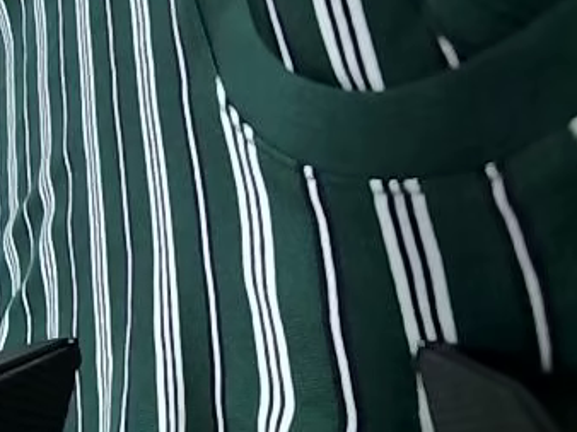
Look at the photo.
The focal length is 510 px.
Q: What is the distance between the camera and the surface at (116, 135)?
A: 18.8 cm.
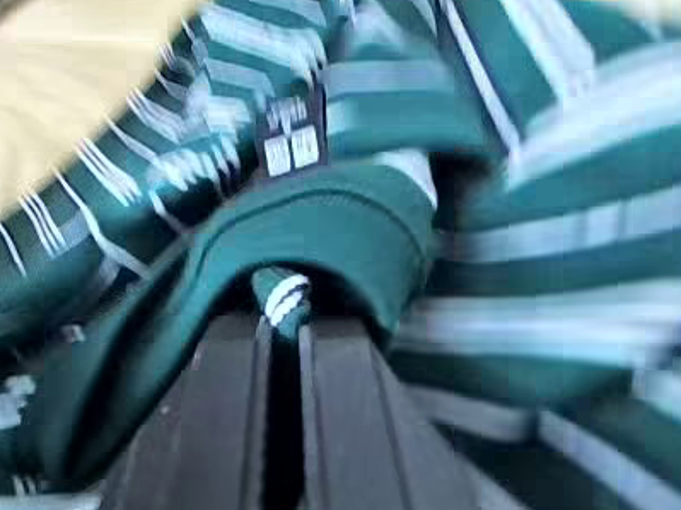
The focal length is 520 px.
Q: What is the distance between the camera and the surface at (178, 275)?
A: 10.8 cm.
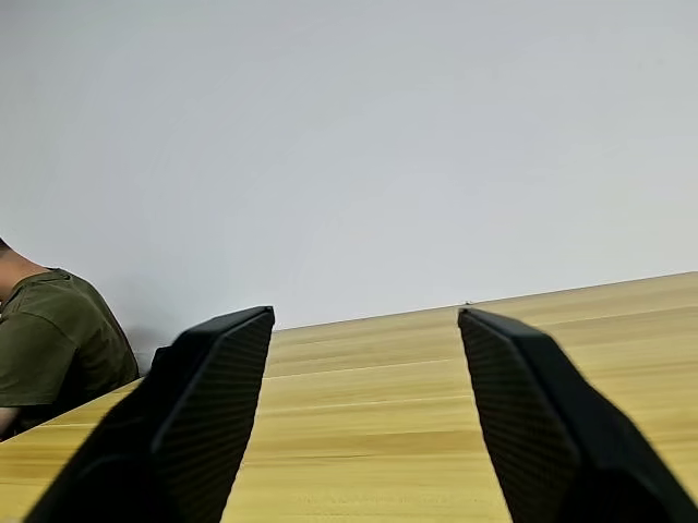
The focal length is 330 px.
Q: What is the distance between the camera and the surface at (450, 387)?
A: 38.6 cm.
